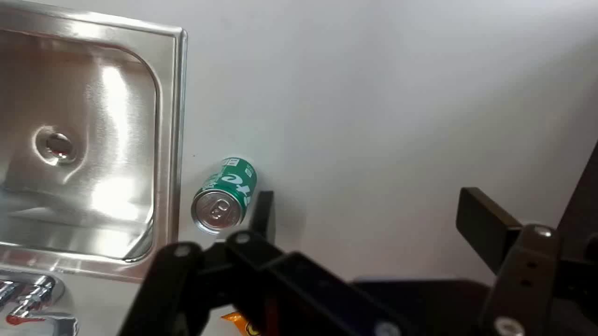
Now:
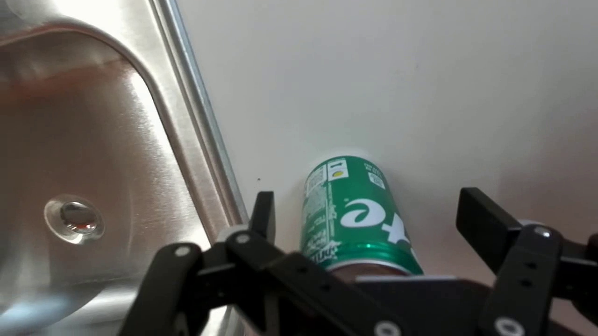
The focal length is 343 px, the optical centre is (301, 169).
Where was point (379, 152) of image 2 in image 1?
[257, 162]
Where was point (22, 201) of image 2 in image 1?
[23, 121]
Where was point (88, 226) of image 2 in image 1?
[60, 154]
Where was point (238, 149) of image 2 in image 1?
[188, 136]
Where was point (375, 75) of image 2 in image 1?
[265, 126]
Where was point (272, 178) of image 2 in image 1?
[202, 157]
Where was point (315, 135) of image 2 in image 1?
[229, 143]
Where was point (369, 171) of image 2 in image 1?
[247, 168]
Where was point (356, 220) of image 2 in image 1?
[228, 179]
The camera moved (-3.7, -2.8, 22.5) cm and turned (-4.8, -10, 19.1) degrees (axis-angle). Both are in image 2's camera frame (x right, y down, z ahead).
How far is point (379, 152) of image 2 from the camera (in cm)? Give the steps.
Same point in image 1: (257, 162)
Lens distortion: small
Corrected for the turn = (257, 162) rotated by (4.8, 10, -19.1) degrees = (311, 139)
Disparity in x = 311 - 379 = -68 px
Pixels from centre = 311 - 301 = 10 px
Depth = (focal length * move right - pixels from centre * move ahead) / disparity = (343 * (-3.7) - 10 * 22.5) / (-68) = (-1269.1 - 225) / (-68) = -1494.1 / (-68) = 22.0 cm
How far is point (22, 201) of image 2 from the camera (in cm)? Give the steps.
Same point in image 1: (23, 121)
Lens distortion: small
Corrected for the turn = (23, 121) rotated by (4.8, 10, -19.1) degrees = (104, 174)
Disparity in x = 104 - 22 = 82 px
Pixels from centre = 104 - 301 = -197 px
Depth = (focal length * move right - pixels from centre * move ahead) / disparity = (343 * (-3.7) - (-197) * 22.5) / 82 = (-1269.1 - (-4432.5)) / 82 = 3163.4 / 82 = 38.6 cm
